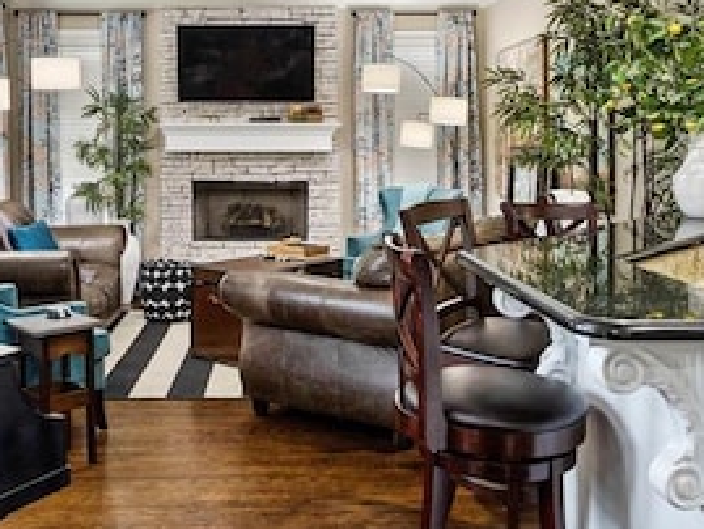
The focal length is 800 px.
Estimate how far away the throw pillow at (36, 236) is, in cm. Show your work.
Endpoints: (9, 242), (57, 240)
True span ≈ 33.4 cm
Apparent span = sqrt((57 - 9)^2 + (242 - 240)^2) = 48 px
Distance = focal length * true span / apparent span = 800 * 33.4 / 48 = 556.7 cm
